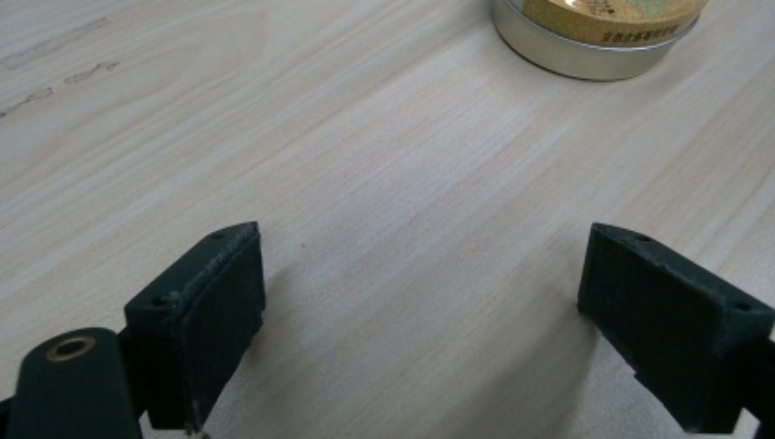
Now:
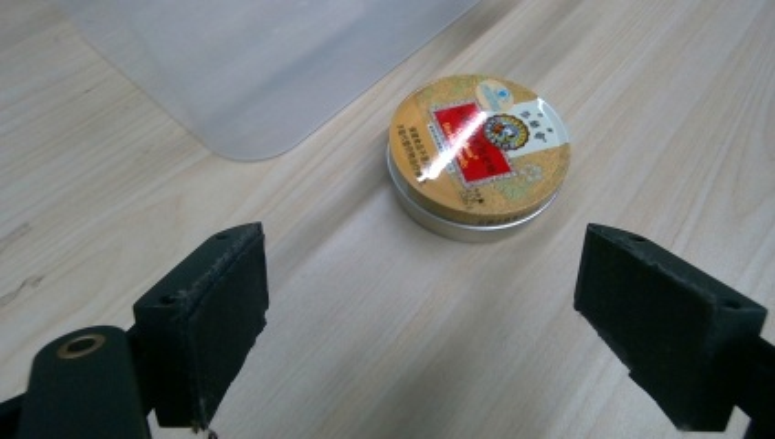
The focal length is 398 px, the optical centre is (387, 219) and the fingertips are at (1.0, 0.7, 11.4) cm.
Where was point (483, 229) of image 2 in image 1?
[606, 50]
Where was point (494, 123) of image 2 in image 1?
out of view
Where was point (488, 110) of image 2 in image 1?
out of view
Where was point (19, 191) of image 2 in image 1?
out of view
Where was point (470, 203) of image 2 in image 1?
[598, 13]
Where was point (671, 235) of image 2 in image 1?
out of view
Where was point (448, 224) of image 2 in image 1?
[566, 42]
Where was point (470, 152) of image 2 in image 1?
out of view
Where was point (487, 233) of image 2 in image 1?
[608, 57]
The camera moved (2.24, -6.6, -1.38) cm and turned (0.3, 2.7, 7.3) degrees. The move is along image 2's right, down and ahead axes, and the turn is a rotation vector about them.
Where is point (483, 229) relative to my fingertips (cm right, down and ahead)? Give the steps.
In image 1: (606, 50)
Lens distortion: small
With the camera's turn undone = (606, 50) rotated by (-0.3, -2.7, -7.3) degrees = (559, 32)
Parallax in y = 32 − 229 = -197 px
Pixels from centre = 32 − 219 = -187 px
Depth = (focal length × move down − pixels from centre × move ahead) ÷ parallax = (398 × (-6.6) − (-187) × (-1.38)) ÷ (-197) = (-2626.8 − 258.06) ÷ (-197) = -2884.86 ÷ (-197) = 14.6 cm
Right of the camera = (x − centre x) × depth ÷ focal length = (483 − 387) × 14.6 ÷ 398 = 3.5 cm
Down from the camera = (y − centre y) × depth ÷ focal length = (229 − 219) × 14.6 ÷ 398 = 0.4 cm
From the fingertips = (right, down, depth) − fingertips = (3.5, 0.4, 14.6) − (1.0, 0.7, 11.4) = (2.5, -0.3, 3.2) cm
Is that point where the fingertips would close? no
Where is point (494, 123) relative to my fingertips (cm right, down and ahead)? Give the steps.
In image 1: out of view, so can't triangulate
Estimated depth ≈ 15.8 cm
Right of the camera = (x − centre x) × depth ÷ focal length = (494 − 387) × 15.8 ÷ 398 = 4.2 cm
Down from the camera = (y − centre y) × depth ÷ focal length = (123 − 219) × 15.8 ÷ 398 = -3.8 cm
From the fingertips = (right, down, depth) − fingertips = (4.2, -3.8, 15.8) − (1.0, 0.7, 11.4) = (3.2, -4.5, 4.4) cm
Is that point where the fingertips would close? no
